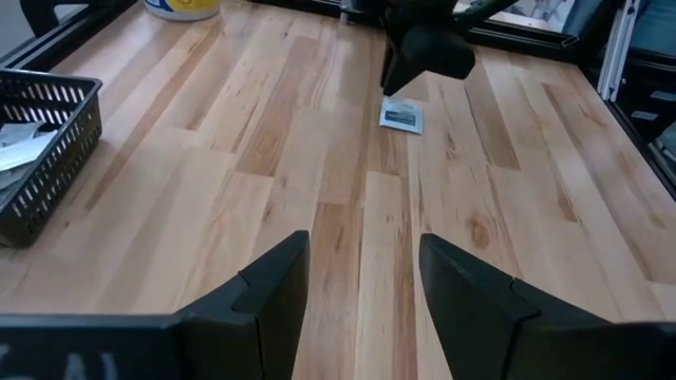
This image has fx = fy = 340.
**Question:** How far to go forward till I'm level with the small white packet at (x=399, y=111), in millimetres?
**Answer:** In the gripper's forward direction, the gap from the tips to the small white packet at (x=399, y=111) measures 338 millimetres.

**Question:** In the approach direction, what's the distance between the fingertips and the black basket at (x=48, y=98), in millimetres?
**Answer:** The along-axis distance from the fingertips to the black basket works out to 217 millimetres.

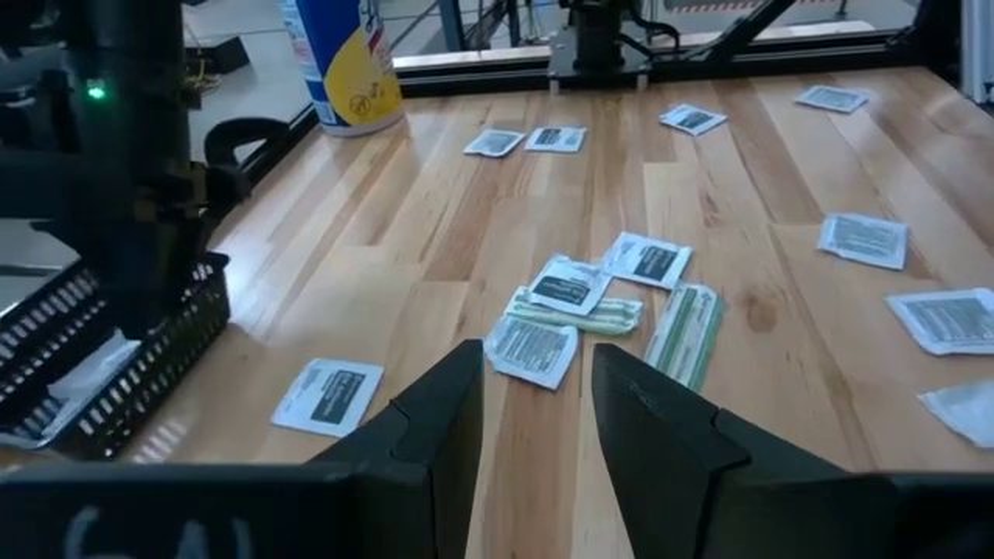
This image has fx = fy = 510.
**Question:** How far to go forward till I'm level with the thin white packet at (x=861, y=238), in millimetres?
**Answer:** In the gripper's forward direction, the gap from the tips to the thin white packet at (x=861, y=238) measures 262 millimetres.

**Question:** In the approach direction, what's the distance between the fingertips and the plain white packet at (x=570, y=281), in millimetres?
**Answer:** The along-axis distance from the fingertips to the plain white packet at (x=570, y=281) works out to 254 millimetres.

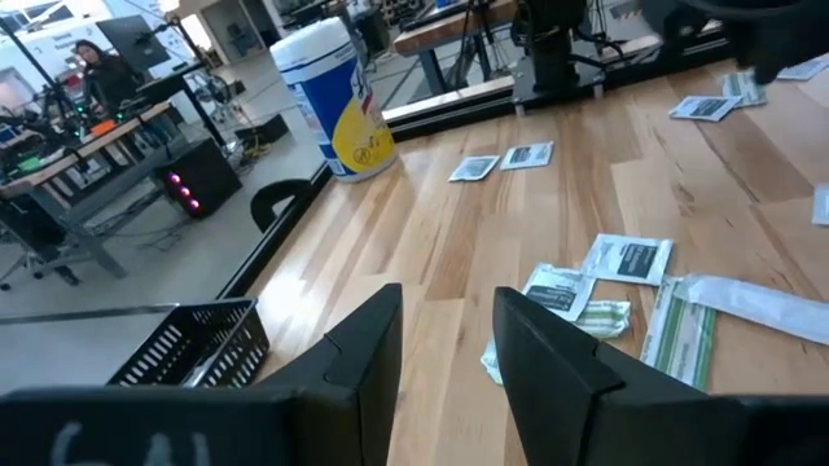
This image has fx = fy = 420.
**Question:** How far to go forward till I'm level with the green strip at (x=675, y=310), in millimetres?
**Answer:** In the gripper's forward direction, the gap from the tips to the green strip at (x=675, y=310) measures 152 millimetres.

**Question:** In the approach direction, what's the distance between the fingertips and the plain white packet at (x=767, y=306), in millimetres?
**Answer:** The along-axis distance from the fingertips to the plain white packet at (x=767, y=306) works out to 132 millimetres.

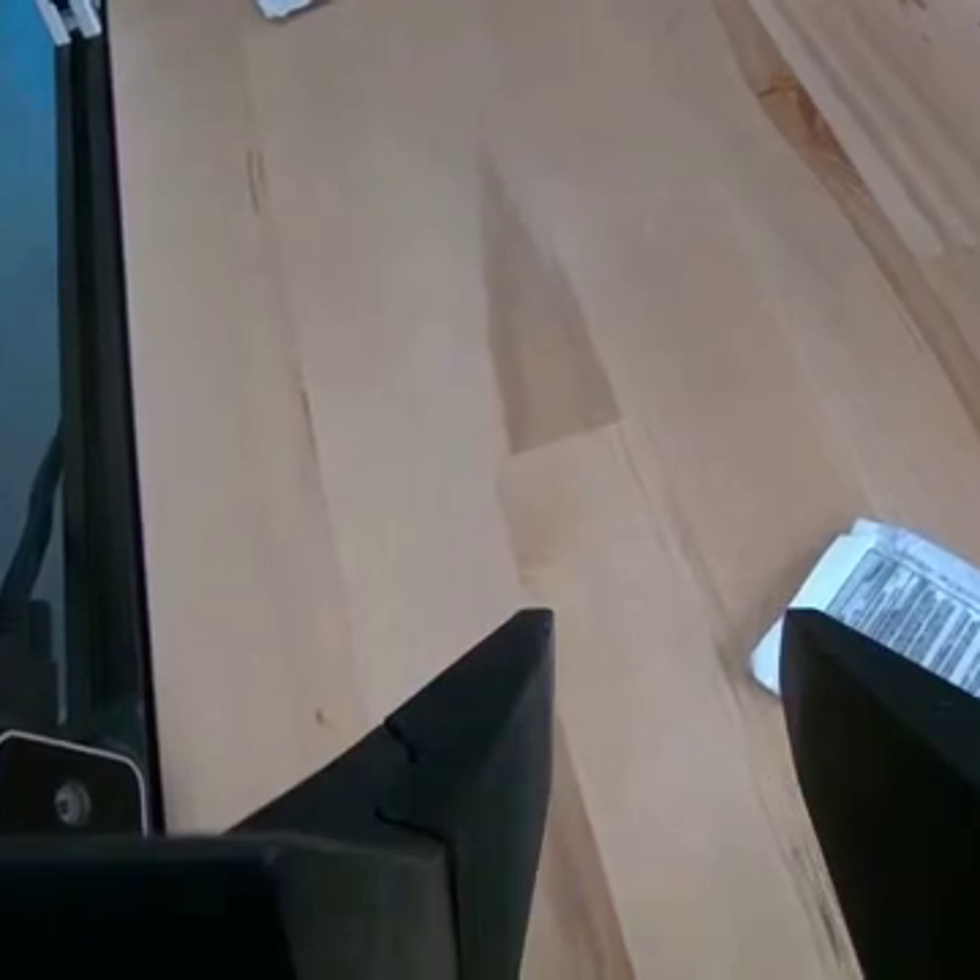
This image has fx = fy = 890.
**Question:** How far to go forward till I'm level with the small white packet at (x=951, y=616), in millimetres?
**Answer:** In the gripper's forward direction, the gap from the tips to the small white packet at (x=951, y=616) measures 82 millimetres.

